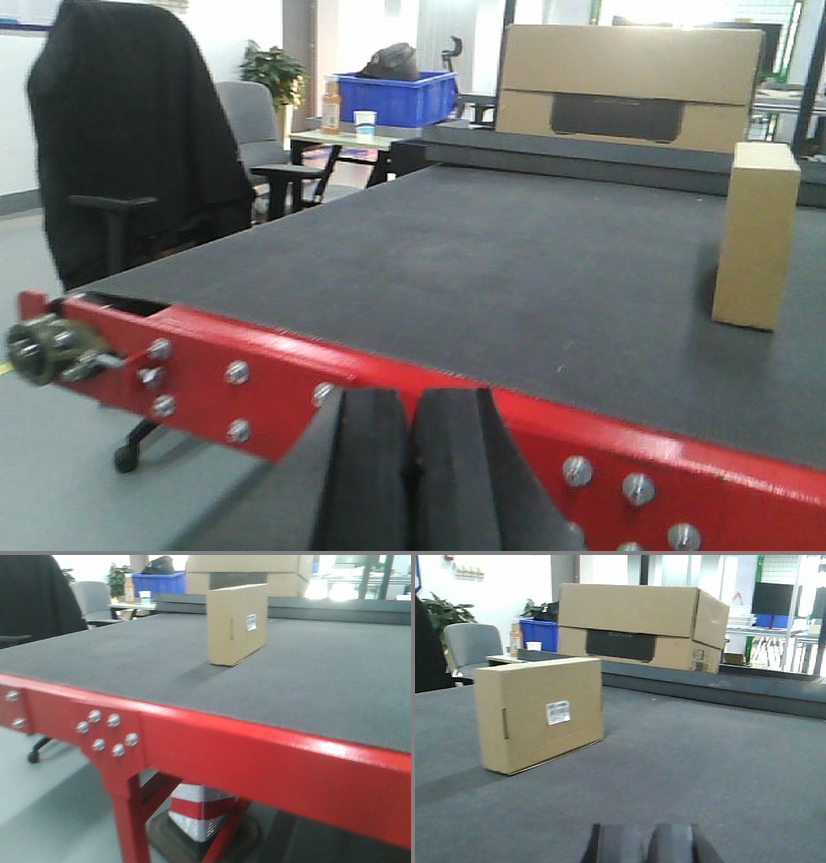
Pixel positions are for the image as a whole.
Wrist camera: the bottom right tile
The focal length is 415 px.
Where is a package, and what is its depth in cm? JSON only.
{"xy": [538, 712], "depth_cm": 61.3}
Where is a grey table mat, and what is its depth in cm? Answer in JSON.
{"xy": [714, 772], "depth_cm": 63.2}
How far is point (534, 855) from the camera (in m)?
0.409
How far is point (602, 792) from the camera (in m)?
0.550
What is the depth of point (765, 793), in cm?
56.3
